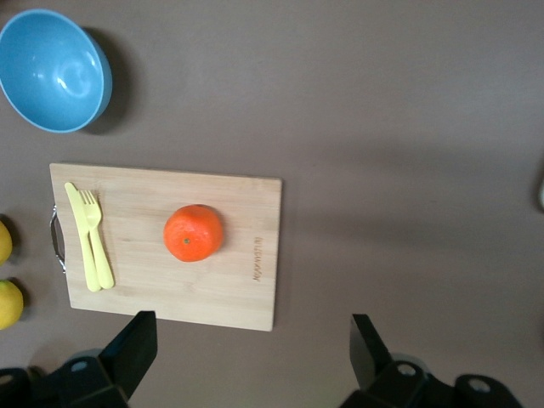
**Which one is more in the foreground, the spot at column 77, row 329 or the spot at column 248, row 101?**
The spot at column 248, row 101.

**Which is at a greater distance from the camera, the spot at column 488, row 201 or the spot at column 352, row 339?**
The spot at column 488, row 201.

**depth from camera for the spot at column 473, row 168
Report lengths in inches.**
Roughly 17 inches.

